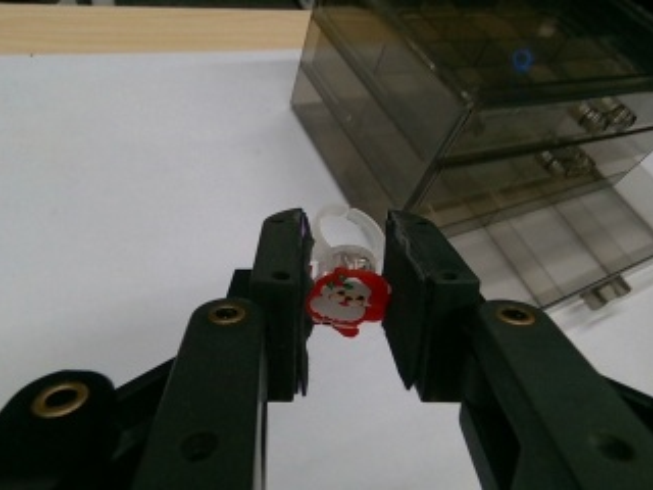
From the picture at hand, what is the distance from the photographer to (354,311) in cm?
9.7

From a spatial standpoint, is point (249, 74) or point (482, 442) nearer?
point (482, 442)

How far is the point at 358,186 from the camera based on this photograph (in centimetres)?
26.7

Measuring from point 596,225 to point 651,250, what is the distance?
0.148 ft

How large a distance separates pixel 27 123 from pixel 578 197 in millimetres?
376

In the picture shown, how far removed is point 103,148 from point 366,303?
222 millimetres

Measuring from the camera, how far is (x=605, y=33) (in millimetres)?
326

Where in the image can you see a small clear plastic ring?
(345, 227)

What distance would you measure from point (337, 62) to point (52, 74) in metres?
0.185

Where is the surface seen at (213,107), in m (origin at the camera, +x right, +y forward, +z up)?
(-0.078, 0.301, 0.094)

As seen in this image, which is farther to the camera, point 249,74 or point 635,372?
point 249,74

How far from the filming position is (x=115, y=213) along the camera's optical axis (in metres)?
0.232

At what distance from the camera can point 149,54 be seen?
31.7 centimetres

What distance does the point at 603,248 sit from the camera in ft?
1.027

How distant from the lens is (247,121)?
0.986 ft

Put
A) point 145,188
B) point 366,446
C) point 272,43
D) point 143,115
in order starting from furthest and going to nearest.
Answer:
1. point 272,43
2. point 143,115
3. point 145,188
4. point 366,446

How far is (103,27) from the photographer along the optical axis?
34.9 centimetres

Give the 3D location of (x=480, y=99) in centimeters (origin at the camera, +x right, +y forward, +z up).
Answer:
(6.4, 18.7, 6.1)
